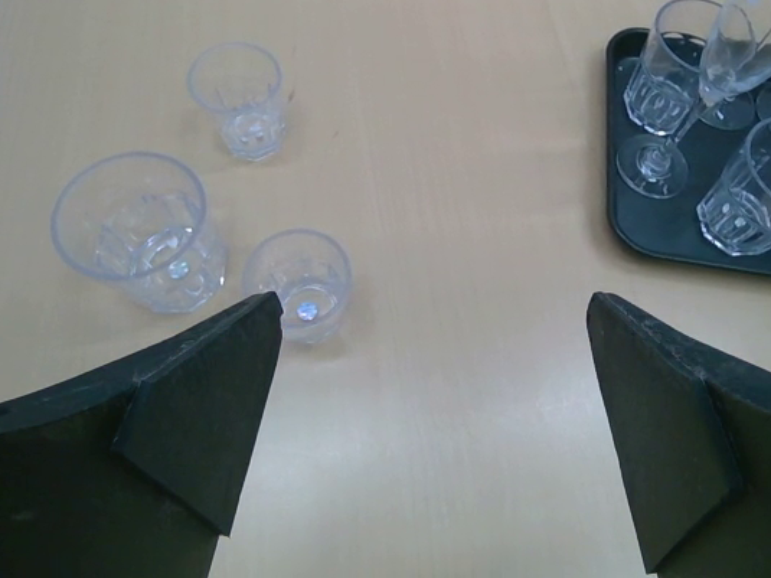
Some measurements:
Q: Tell me if the small tumbler @ [237, 78] is up or down from the short tumbler @ [133, 229] in this photo.
A: Up
Q: Does the short tumbler @ [133, 229] sit right of your fingertips? Answer yes or no.
A: No
Q: Quick one: left or right to line the gripper up with the small tumbler @ [237, 78]?
A: Left
